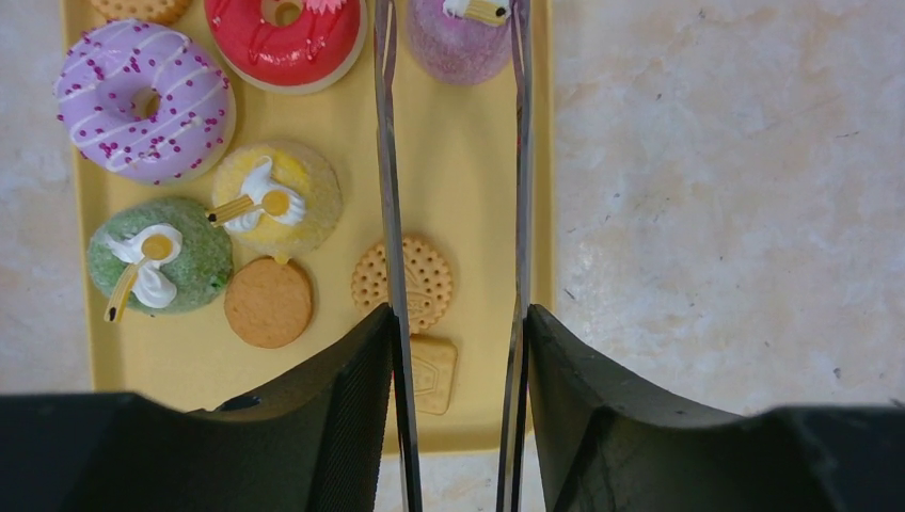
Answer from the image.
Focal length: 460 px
Sweeping your eyes across the image from left to right, which do you reach first, the pink doughnut near 133,63 or the yellow cake near 278,196?
the pink doughnut

Would pulling the green cake near 196,272 to the left bring it closer to the centre of the photo?
no

Which side of the frame, left or right, is free of the yellow tray near 174,357?
right

